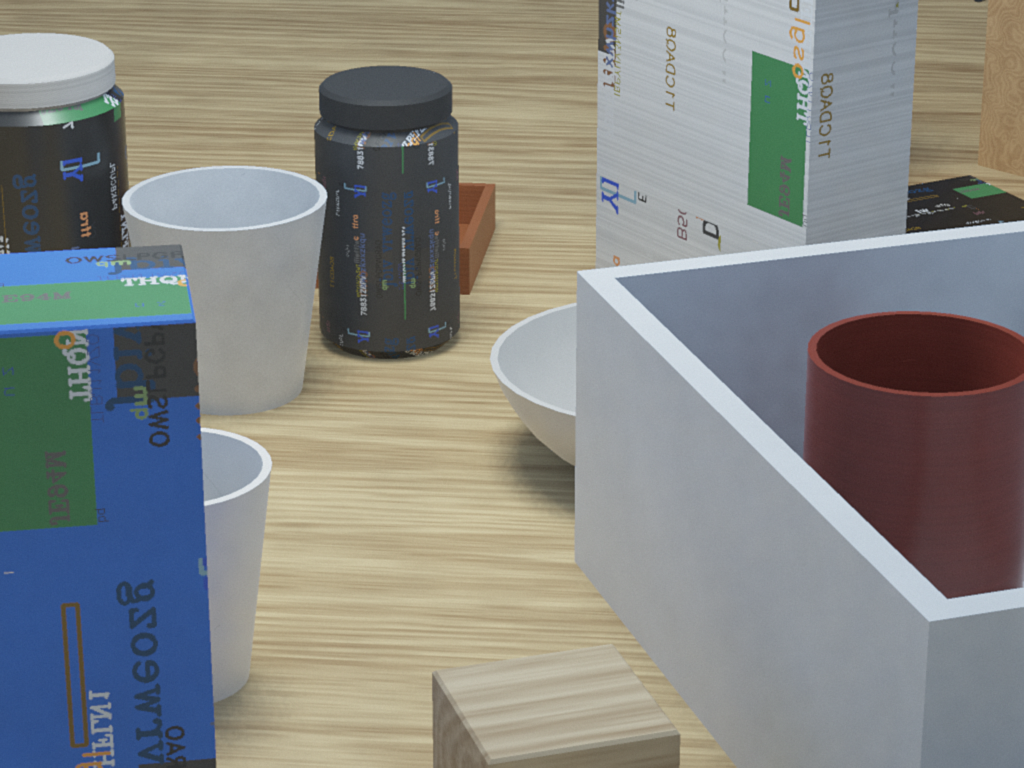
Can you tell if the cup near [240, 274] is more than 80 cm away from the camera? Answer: yep
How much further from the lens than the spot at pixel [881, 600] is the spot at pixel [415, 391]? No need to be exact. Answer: 44 cm
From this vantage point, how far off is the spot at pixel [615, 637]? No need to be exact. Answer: 104 cm
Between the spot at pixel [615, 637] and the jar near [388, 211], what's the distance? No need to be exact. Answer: 29 cm
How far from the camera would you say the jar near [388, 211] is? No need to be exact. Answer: 126 cm
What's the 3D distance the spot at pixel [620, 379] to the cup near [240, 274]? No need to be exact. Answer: 24 cm
